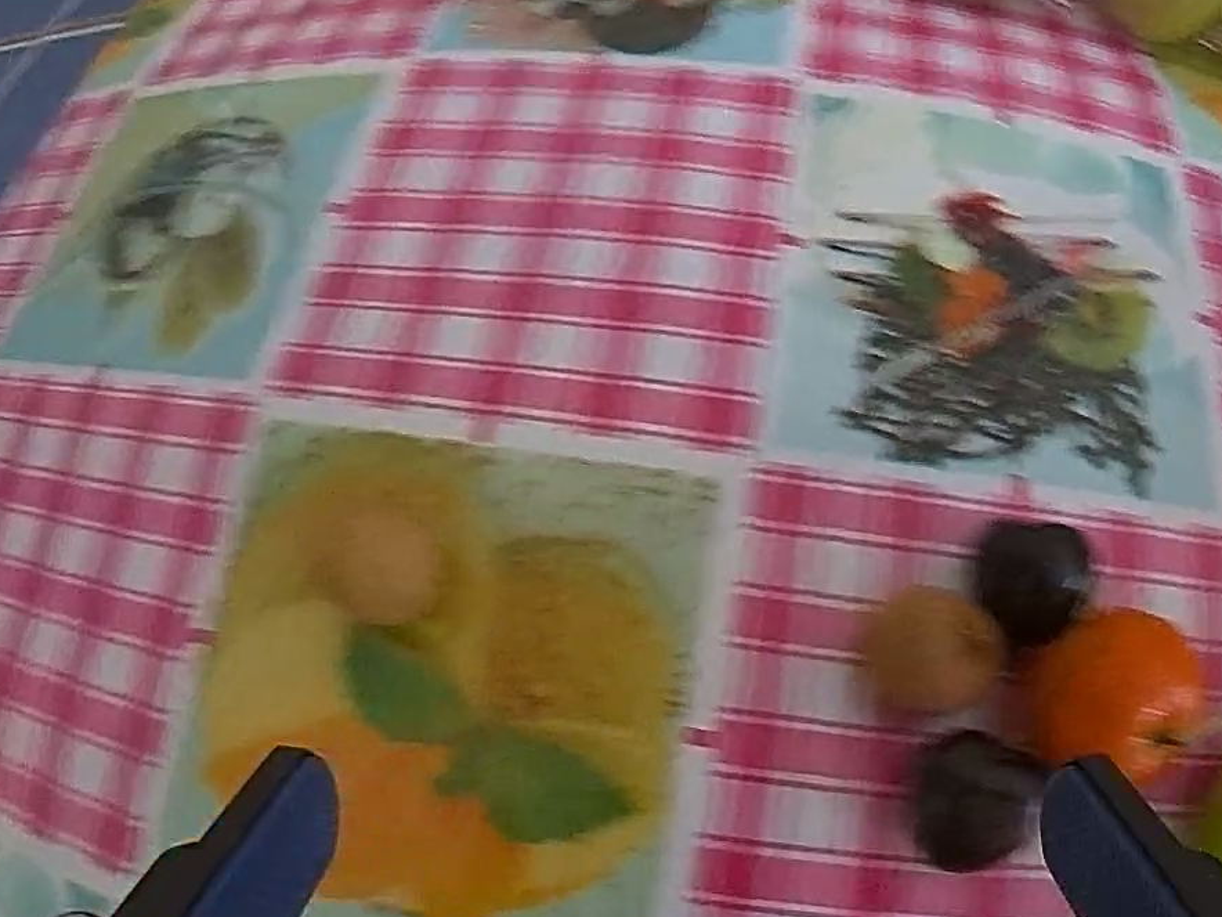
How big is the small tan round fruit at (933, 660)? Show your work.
True size ~ 2.4 cm
Endpoints: (933, 587), (933, 712)
Size in pixels = 712 - 587 = 125 px
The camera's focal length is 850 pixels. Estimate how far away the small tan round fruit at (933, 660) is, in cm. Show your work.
Depth = focal length * true size / size in pixels = 850 * 2.4 / 125 = 16.3 cm
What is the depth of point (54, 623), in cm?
17.8
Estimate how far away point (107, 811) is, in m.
0.160
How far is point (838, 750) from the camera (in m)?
0.166
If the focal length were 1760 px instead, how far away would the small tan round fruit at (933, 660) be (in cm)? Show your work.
Depth = focal length * true size / size in pixels = 1760 * 2.4 / 125 = 33.8 cm
